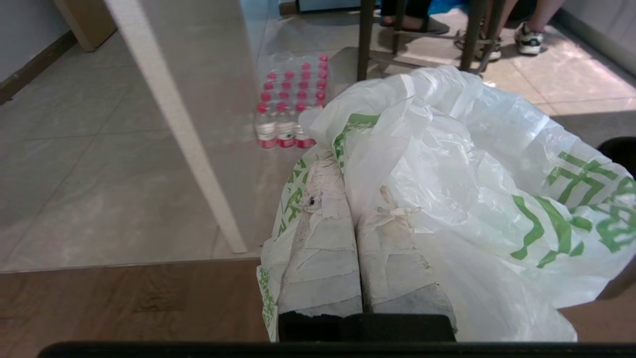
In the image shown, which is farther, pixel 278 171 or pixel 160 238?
pixel 278 171

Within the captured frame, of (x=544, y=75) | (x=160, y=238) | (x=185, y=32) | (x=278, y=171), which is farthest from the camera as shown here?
(x=544, y=75)

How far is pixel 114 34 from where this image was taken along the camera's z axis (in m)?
2.063

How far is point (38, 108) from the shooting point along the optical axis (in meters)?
1.484

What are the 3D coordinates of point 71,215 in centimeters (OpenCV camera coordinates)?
(-78.9, 10.7, 101.3)

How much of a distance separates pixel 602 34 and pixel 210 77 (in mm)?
1765

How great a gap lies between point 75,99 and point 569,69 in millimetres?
2289

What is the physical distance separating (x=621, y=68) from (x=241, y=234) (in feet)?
5.750

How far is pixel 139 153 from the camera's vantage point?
1.207 m

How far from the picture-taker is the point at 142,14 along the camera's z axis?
1.439ft

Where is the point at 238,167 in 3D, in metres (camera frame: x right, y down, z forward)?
(-0.211, -0.038, 0.837)

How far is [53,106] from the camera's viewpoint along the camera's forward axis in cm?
148.4

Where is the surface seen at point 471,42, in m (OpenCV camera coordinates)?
(0.495, -0.453, 1.033)

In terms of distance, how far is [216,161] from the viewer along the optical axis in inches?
26.71

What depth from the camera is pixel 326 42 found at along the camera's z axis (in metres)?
1.752

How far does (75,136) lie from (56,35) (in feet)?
3.410

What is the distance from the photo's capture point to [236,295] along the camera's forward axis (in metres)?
0.803

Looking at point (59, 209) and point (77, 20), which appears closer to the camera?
point (59, 209)

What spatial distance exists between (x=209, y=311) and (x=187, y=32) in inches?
24.41

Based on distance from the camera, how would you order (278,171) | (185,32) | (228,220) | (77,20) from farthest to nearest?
(77,20) > (278,171) > (228,220) > (185,32)

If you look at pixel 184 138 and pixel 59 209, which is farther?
pixel 59 209

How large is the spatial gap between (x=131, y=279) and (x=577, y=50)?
2.071 m

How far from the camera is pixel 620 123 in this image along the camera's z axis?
1159mm
